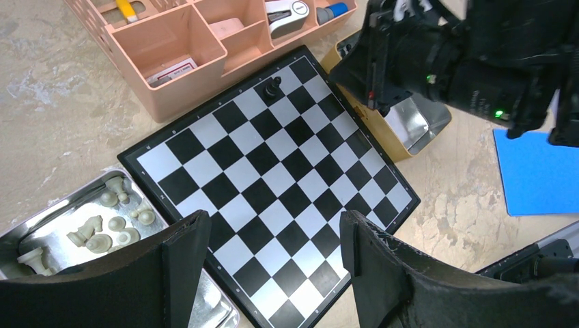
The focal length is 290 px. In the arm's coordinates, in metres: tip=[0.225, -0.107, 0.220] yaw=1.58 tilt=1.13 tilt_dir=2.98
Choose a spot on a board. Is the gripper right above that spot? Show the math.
Board: at (274, 162)
Going straight down, the gripper lands at: (225, 232)
Gap right in the image ≈ 0.053 m
Gap up in the image ≈ 0.085 m
Image right, in the arm's axes = (cos(yaw), sin(yaw)) = (cos(1.58), sin(1.58)) = (-0.009, 1.000)
Image up, in the arm's axes = (-sin(yaw), cos(yaw)) = (-1.000, -0.009)
Move = gap right × image right + gap up × image up = 0.053 × (-0.009, 1.000) + 0.085 × (-1.000, -0.009) = (-0.085, 0.052) m
New position = tip + move = (0.225, -0.107) + (-0.085, 0.052) = (0.140, -0.055) m
Distance to move = √((-0.085)² + 0.052²) = 0.100 m
Lined up (within 0.02 m)? 0.100 ≥ 0.02, so no
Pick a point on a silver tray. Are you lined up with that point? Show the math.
Silver tray: at (41, 232)
Going straight down, the gripper lands at: (225, 232)
Gap right in the image ≈ -0.169 m
Gap up in the image ≈ -0.004 m
Image right, in the arm's axes = (cos(yaw), sin(yaw)) = (cos(1.58), sin(1.58)) = (-0.009, 1.000)
Image up, in the arm's axes = (-sin(yaw), cos(yaw)) = (-1.000, -0.009)
Move = gap right × image right + gap up × image up = -0.169 × (-0.009, 1.000) + (-0.004) × (-1.000, -0.009) = (0.006, -0.169) m
New position = tip + move = (0.225, -0.107) + (0.006, -0.169) = (0.231, -0.276) m
Distance to move = √(0.006² + (-0.169)²) = 0.169 m
Lined up (within 0.02 m)? 0.169 ≥ 0.02, so no
